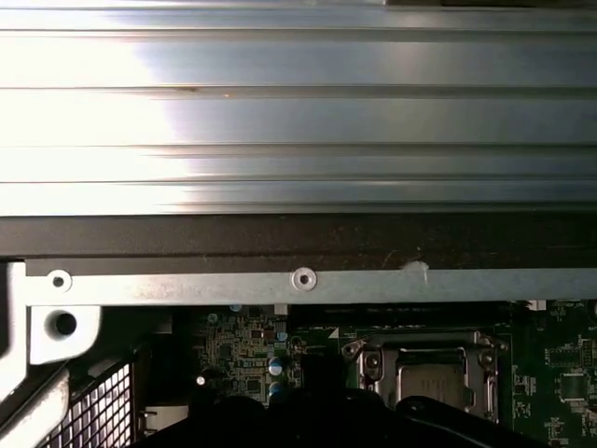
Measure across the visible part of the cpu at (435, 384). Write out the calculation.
Physical size ≈ 4.1 cm
Edge pixels: (396, 382), (465, 386)
Size in pixels = √((465 − 396)² + (386 − 382)²) = 69 px
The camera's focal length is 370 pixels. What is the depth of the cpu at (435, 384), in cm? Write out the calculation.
Depth = focal length × physical size ÷ size in pixels = 370 × 4.1 ÷ 69 = 22.0 cm
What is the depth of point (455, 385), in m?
0.216
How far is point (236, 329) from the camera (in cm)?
22.2
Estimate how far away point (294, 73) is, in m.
0.246
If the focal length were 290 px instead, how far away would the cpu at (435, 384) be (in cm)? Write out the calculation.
Depth = focal length × physical size ÷ size in pixels = 290 × 4.1 ÷ 69 = 17.2 cm
